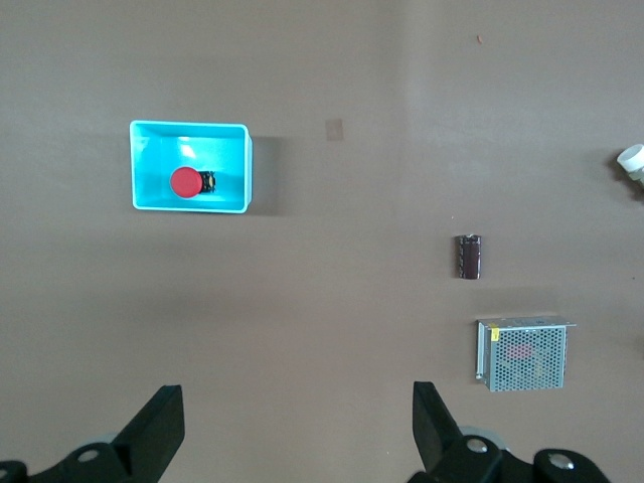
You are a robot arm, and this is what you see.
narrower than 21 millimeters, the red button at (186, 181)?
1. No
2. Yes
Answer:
1
